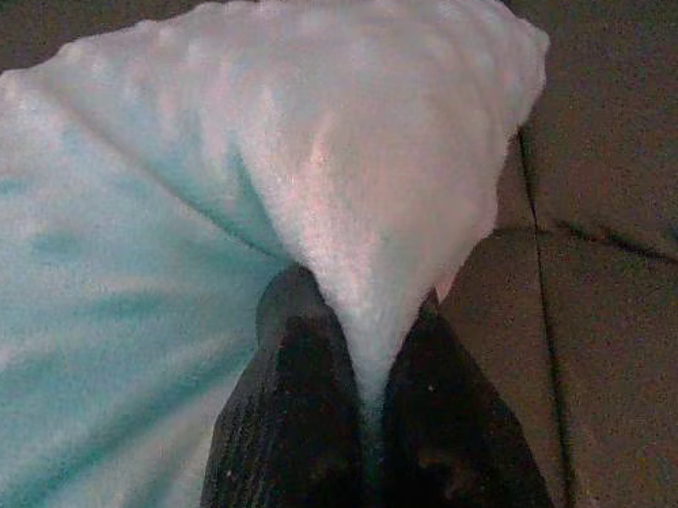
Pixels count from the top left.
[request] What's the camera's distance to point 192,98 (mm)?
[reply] Roughly 115 mm.
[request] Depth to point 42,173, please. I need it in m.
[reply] Roughly 0.112 m.
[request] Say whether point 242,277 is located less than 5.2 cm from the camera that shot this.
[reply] No.
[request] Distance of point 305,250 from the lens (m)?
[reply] Roughly 0.080 m.
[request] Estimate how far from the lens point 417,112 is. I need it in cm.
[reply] Roughly 9.3 cm.
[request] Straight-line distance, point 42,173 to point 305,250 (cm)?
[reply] Roughly 6.7 cm.
